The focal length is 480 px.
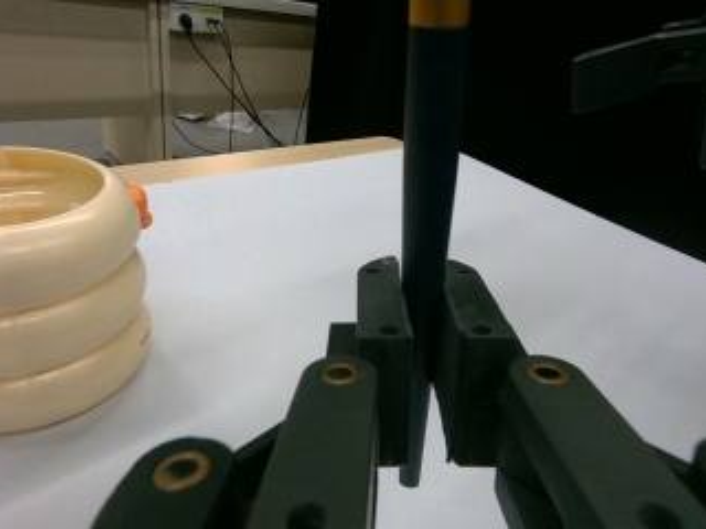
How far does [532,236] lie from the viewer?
0.474m

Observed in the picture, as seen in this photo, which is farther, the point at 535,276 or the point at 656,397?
the point at 535,276

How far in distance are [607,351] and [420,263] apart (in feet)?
1.047

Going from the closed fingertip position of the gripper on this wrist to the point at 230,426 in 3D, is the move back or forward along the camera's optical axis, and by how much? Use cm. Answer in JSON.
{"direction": "forward", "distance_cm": 12.2}

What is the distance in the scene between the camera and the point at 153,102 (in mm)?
1593

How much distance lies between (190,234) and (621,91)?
30.6 centimetres

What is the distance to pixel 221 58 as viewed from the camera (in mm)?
1626

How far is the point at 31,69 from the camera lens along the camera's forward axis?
1361 mm

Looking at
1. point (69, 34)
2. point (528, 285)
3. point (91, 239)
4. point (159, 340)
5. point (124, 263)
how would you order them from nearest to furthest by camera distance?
point (91, 239), point (124, 263), point (159, 340), point (528, 285), point (69, 34)

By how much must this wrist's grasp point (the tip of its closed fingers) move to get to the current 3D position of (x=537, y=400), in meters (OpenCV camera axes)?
(0.007, 0.008, -0.058)

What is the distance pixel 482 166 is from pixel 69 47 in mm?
1317

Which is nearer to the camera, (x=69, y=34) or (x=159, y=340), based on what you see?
(x=159, y=340)

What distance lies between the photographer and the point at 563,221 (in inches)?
20.52

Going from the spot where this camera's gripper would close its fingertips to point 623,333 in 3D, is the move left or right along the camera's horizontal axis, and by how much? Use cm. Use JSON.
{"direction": "right", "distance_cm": 19.2}

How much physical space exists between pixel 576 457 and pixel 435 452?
20.8cm

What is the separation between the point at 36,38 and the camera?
1.330m

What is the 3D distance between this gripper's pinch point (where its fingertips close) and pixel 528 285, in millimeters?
312

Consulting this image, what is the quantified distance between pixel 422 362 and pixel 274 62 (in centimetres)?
185.0

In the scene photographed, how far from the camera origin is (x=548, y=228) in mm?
500

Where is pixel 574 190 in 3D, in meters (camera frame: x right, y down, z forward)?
(0.469, -0.156, 0.987)

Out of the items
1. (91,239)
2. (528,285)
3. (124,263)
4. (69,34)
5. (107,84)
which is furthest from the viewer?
(107,84)

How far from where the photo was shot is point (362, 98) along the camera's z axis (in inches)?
55.62

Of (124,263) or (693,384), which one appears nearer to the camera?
(124,263)

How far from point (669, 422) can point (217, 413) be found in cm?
26.7

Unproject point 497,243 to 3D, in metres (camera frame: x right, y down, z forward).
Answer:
(0.138, -0.020, 0.450)

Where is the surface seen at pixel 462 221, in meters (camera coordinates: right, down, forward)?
(0.111, -0.044, 0.482)

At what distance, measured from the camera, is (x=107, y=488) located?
20.0cm
